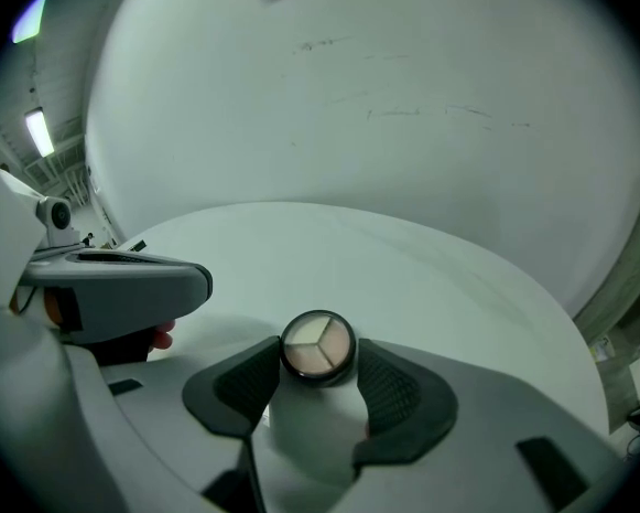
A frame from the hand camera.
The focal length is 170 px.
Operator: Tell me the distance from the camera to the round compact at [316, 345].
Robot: Around 9.4 centimeters.
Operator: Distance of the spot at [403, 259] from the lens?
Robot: 18.0 centimeters.
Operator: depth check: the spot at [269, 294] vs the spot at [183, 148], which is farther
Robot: Probably the spot at [183, 148].
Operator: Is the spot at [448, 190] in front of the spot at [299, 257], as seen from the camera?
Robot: no
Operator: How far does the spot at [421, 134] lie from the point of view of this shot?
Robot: About 22.6 centimeters from the camera.
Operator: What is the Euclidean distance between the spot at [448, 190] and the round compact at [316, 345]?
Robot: It comes to 34.8 centimeters.
